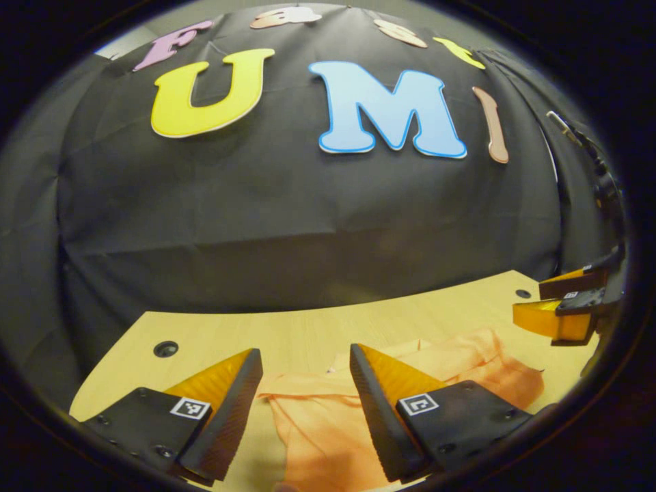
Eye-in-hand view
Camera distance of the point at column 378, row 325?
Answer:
around 40.3 centimetres
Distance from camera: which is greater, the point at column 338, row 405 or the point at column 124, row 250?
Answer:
the point at column 124, row 250
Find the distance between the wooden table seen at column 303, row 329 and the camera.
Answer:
around 40.1 centimetres
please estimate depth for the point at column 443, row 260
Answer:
around 51.5 centimetres
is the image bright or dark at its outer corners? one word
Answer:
Dark
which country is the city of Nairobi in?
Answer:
Nairobi is in Kenya.
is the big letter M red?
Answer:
No, the big M is light blue.
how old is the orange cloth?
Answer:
The photo can't tell me how old the orange cloth is.
